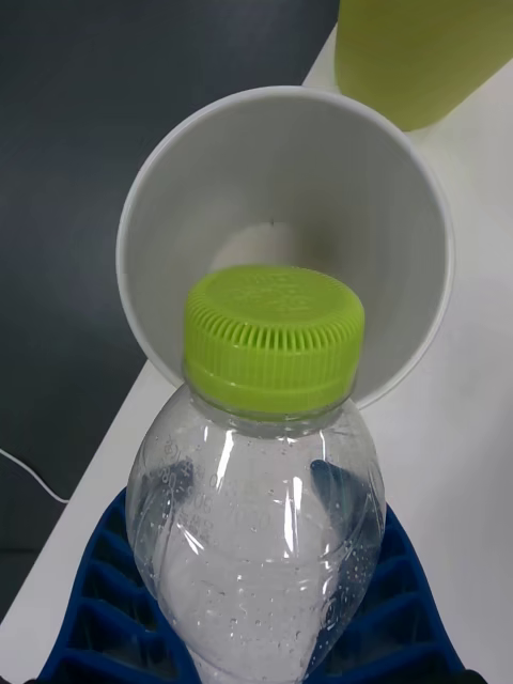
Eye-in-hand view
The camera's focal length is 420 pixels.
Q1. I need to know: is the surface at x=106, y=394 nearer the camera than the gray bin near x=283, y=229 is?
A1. No.

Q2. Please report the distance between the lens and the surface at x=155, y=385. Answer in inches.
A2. 19.3 in.

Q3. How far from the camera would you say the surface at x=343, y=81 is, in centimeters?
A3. 45.1 cm.

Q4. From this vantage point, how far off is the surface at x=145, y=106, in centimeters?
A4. 107.4 cm.

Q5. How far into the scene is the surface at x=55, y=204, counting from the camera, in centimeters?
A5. 115.4 cm.

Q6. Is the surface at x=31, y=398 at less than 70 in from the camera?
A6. Yes.

